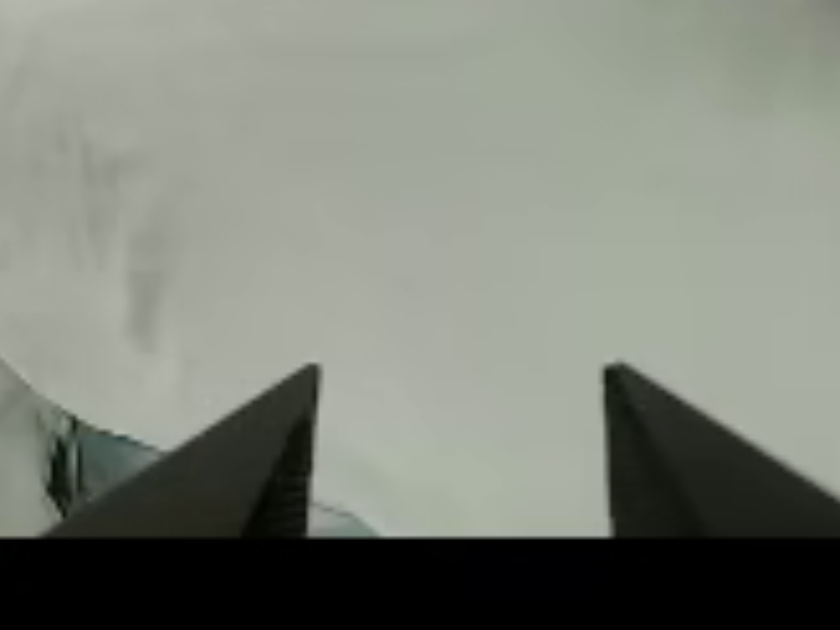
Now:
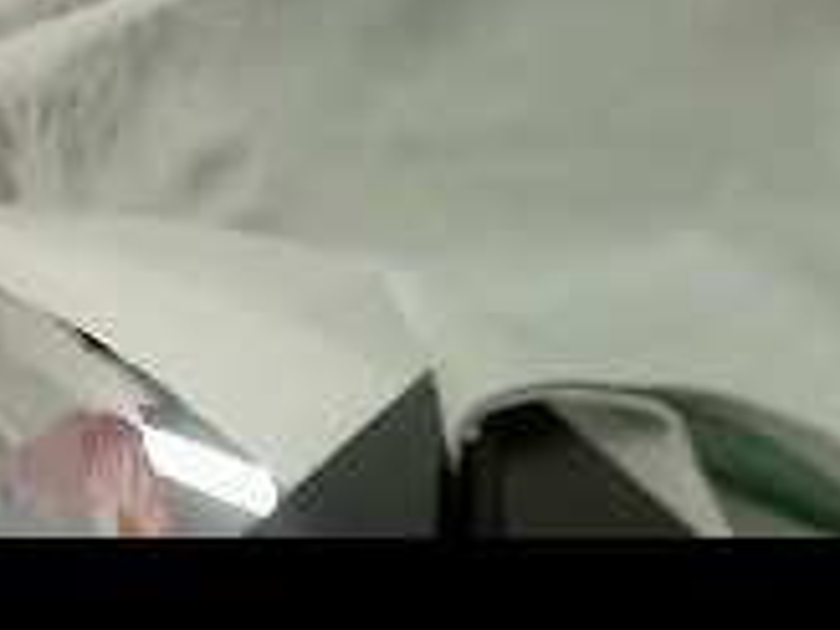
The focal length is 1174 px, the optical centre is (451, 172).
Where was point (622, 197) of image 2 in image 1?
out of view
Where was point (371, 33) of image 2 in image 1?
out of view
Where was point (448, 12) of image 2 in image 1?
out of view
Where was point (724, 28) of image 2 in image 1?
out of view
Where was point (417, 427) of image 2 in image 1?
on the gripper
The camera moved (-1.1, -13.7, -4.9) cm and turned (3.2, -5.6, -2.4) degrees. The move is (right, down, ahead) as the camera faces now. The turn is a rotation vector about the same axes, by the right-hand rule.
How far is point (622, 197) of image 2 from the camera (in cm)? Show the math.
Match in image 1: out of view, so can't triangulate
Depth by eye ~ 30.1 cm
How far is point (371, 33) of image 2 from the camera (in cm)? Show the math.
Match in image 1: out of view, so can't triangulate
Depth by eye ~ 35.9 cm
